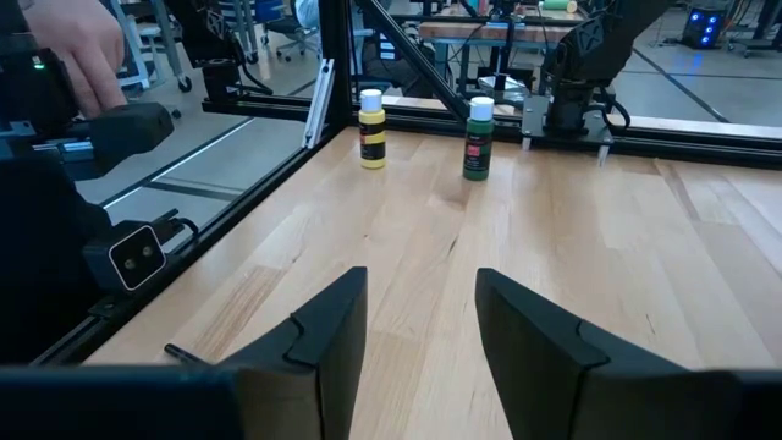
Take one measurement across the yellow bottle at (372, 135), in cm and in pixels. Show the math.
Real span ≈ 10.2 cm
Endpoints: (372, 89), (372, 169)
Span in pixels = 169 - 89 = 80 px
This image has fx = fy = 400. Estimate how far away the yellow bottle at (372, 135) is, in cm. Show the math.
Distance = focal length * real span / span in pixels = 400 * 10.2 / 80 = 51.0 cm
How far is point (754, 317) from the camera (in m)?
0.310
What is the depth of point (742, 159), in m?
0.536
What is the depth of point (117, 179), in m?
2.319
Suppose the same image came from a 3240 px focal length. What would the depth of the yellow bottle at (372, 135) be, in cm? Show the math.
Distance = focal length * real span / span in pixels = 3240 * 10.2 / 80 = 413.1 cm
